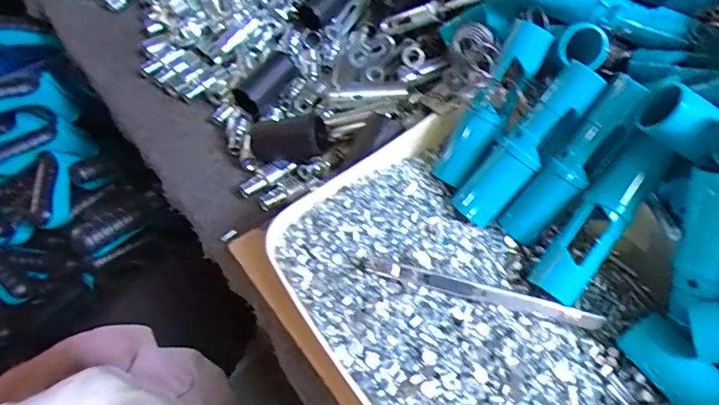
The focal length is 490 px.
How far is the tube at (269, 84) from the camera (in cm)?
48.1
